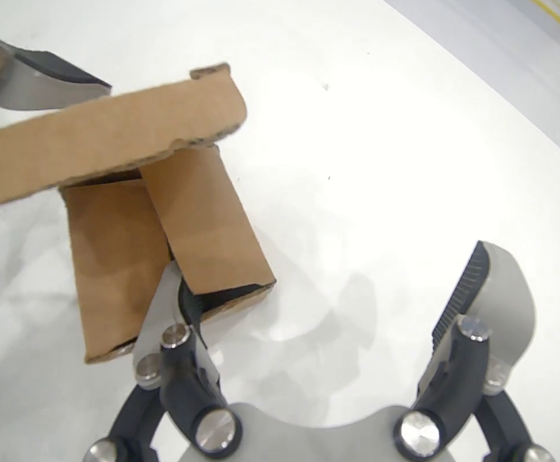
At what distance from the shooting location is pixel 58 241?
0.661ft

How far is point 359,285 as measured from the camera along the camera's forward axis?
0.691ft

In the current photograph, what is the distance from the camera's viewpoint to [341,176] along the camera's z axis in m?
0.245

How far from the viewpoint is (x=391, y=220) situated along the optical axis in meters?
0.235

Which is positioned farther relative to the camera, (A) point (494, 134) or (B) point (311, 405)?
(A) point (494, 134)

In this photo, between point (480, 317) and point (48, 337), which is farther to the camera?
point (48, 337)

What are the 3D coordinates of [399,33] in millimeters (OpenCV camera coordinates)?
(147, -244, 327)

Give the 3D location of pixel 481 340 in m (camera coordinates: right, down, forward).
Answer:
(0.053, 0.029, 0.065)

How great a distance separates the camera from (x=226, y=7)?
0.306 meters

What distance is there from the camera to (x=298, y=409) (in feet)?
0.578

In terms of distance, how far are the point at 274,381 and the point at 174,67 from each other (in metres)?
0.283

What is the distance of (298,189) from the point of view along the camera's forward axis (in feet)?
0.774

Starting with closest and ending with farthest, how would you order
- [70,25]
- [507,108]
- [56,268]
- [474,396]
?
[474,396] → [56,268] → [70,25] → [507,108]

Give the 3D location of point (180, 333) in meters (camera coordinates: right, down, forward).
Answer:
(-0.029, 0.030, 0.084)

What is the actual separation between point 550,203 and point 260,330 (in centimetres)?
32.9

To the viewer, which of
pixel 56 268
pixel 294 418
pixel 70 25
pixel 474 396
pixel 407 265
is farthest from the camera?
pixel 70 25

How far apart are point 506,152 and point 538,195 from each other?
58mm

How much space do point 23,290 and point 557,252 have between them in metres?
0.454

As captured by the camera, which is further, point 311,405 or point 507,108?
point 507,108

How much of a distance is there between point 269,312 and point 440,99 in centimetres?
29.5

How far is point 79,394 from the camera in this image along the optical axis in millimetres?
169

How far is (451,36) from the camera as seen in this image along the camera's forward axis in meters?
1.458

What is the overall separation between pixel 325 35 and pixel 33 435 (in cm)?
42.2
